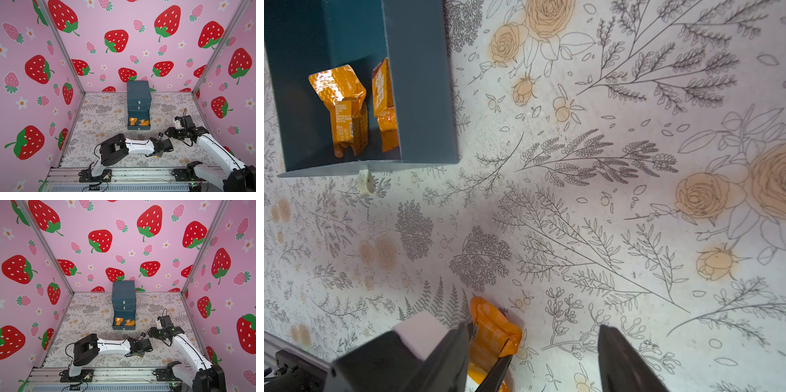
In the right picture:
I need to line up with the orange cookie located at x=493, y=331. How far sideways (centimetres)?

left by 3.2 cm

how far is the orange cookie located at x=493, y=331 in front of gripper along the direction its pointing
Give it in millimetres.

74 mm

